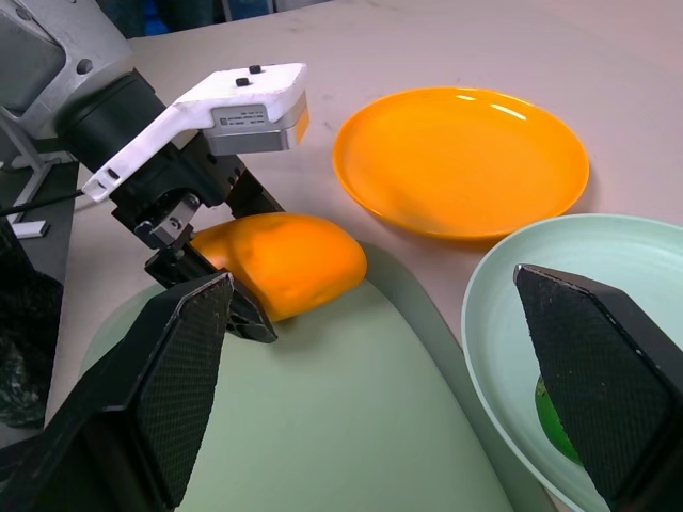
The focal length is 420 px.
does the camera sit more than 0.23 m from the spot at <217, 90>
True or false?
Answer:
False.
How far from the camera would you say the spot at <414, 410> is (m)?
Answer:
0.212 m.
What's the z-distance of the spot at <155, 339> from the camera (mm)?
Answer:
67 mm.
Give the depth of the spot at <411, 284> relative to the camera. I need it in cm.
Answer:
26.1 cm.
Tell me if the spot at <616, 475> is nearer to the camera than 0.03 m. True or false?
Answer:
False.
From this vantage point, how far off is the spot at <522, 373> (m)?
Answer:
0.217 m.
